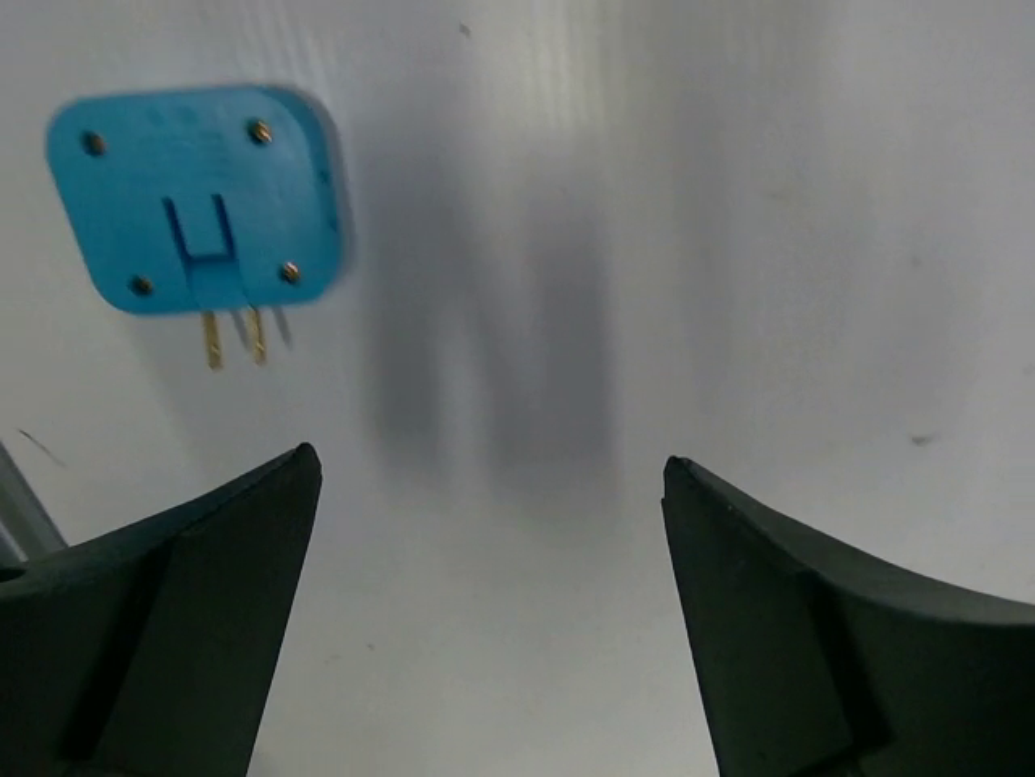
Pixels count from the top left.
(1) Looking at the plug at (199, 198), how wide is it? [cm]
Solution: A gripper closing on the plug at (199, 198) needs an opening of about 6.6 cm.
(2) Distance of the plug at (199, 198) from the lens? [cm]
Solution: The camera sees the plug at (199, 198) at a depth of 15.8 cm.
